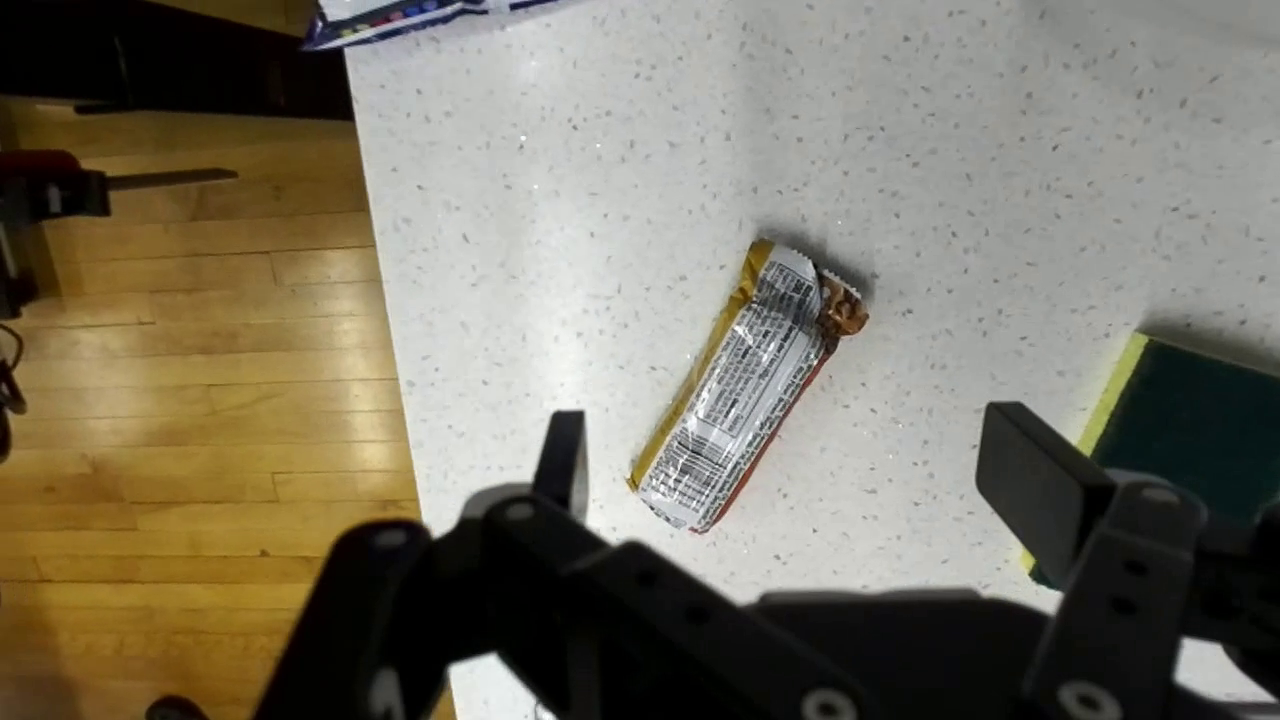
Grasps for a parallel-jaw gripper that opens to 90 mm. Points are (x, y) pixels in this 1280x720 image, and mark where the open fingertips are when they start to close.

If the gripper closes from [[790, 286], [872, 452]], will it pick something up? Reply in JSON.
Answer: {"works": false, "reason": "finger_hits_object"}

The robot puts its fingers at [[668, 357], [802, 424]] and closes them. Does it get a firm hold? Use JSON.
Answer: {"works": true}

